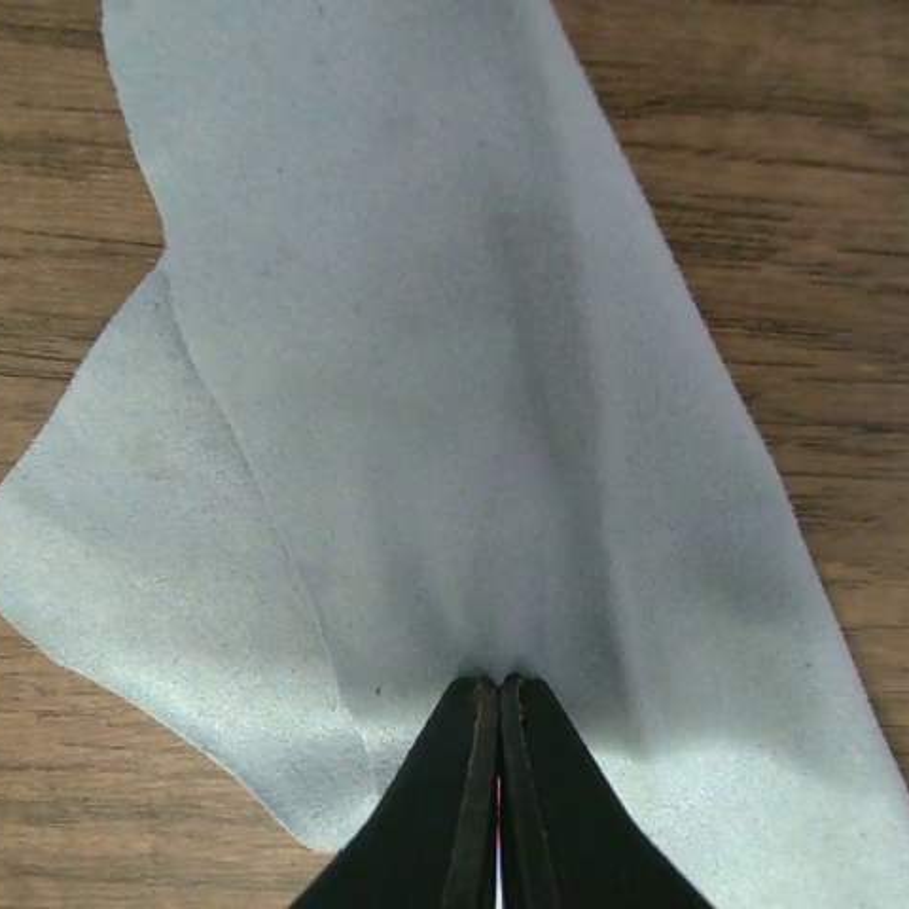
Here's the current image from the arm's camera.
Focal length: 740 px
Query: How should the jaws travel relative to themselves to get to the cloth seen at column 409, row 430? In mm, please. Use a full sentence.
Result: Seen from the gripper's frame, the fingertips reach the cloth seen at column 409, row 430 by moving 10 mm left, 39 mm up and 3 mm forward.
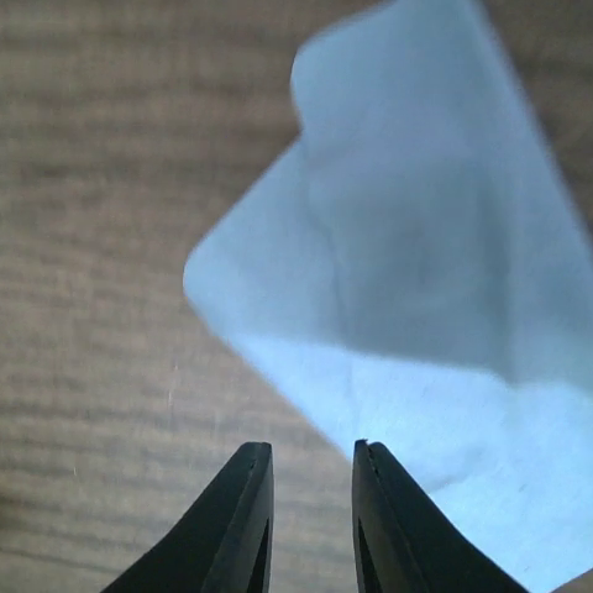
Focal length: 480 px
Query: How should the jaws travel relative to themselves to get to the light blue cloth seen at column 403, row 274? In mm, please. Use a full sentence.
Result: Seen from the gripper's frame, the fingertips reach the light blue cloth seen at column 403, row 274 by moving 22 mm right, 27 mm up and 37 mm forward.
